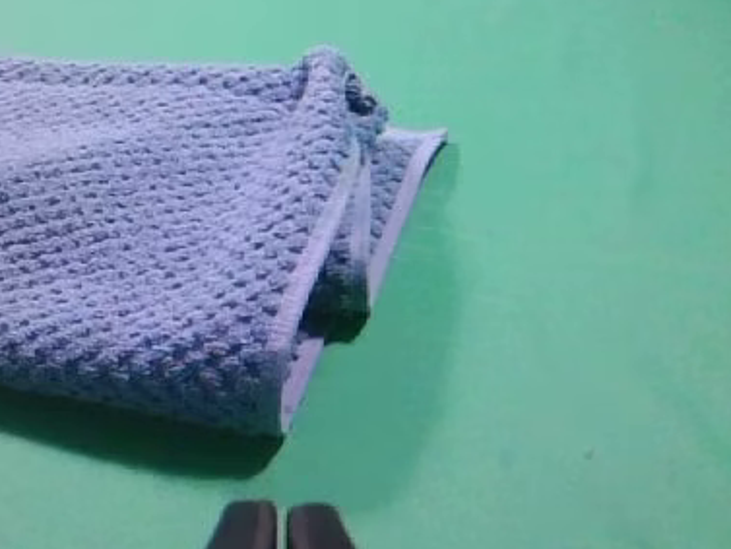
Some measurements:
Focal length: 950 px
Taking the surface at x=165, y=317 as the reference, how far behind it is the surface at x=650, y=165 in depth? Around 12.7 cm deeper.
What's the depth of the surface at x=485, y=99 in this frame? Roughly 47.3 cm from the viewpoint.
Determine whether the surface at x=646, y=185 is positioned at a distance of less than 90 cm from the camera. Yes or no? Yes.
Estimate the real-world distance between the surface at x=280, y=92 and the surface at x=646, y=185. 15.7 cm or so.
